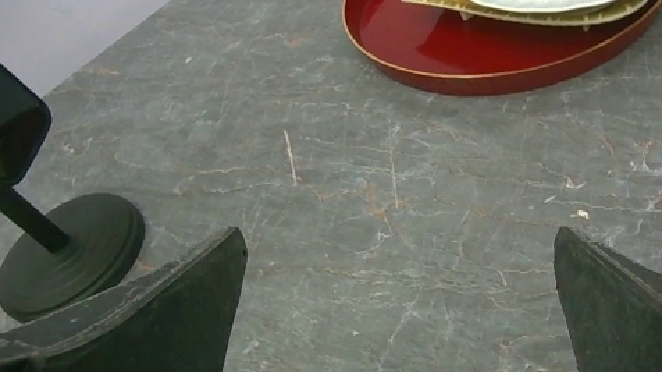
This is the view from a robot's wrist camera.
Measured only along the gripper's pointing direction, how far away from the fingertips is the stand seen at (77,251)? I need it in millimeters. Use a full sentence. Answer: To be level with the stand seen at (77,251), the gripper must still advance 133 mm.
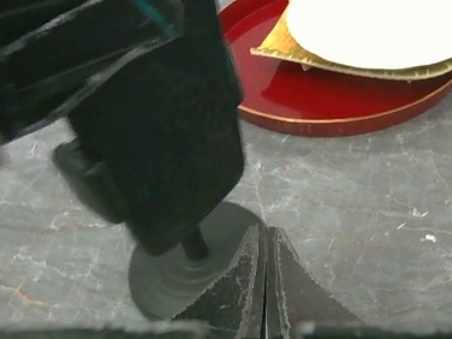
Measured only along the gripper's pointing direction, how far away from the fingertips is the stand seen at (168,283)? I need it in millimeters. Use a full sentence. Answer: To be level with the stand, the gripper must still advance 84 mm.
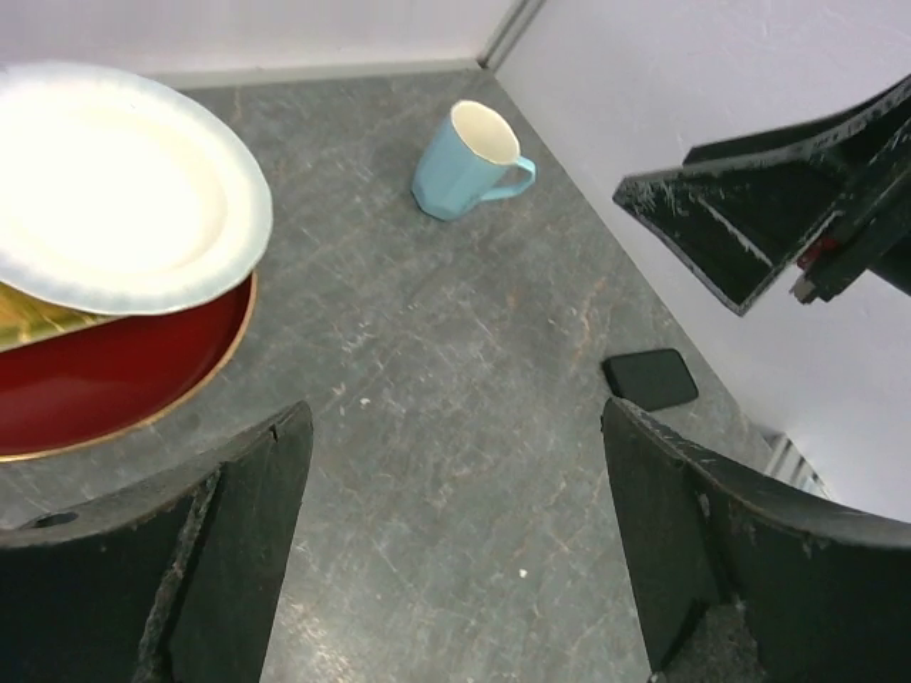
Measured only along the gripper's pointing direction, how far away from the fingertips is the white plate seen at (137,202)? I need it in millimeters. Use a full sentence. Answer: To be level with the white plate seen at (137,202), the gripper must still advance 264 mm.
